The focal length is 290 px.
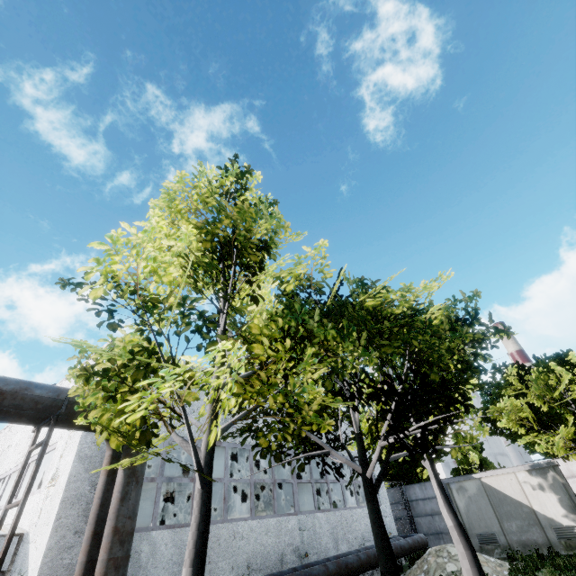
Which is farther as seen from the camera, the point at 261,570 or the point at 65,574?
the point at 261,570

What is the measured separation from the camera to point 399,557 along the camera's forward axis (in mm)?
12828

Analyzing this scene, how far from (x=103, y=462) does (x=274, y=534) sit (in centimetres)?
752

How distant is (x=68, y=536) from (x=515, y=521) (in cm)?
1895

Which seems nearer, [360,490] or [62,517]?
[62,517]

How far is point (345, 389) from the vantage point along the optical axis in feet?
22.8

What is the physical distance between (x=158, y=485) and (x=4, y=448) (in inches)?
393

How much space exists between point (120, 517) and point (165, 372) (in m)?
5.72

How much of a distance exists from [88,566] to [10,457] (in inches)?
368

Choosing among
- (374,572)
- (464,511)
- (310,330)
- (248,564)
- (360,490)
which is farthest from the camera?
(360,490)

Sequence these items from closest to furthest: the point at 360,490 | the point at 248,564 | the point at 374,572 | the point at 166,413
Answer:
the point at 166,413
the point at 248,564
the point at 374,572
the point at 360,490

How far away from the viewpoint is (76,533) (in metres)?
7.00

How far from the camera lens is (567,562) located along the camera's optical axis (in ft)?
36.4

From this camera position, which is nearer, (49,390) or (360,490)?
(49,390)

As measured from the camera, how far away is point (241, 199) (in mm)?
7105

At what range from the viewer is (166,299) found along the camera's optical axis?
423 centimetres

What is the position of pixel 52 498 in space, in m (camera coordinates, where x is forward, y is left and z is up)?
(7.42, 6.06, -5.41)

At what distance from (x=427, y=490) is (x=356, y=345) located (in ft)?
71.6

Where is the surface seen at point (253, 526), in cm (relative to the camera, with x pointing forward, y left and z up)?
(1055, 127, -872)

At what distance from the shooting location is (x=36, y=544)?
687 cm

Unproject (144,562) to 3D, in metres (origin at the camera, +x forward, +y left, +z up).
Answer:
(7.71, 3.84, -7.36)

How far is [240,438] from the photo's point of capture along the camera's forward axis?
39.3 feet

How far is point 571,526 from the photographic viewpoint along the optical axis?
43.0 feet
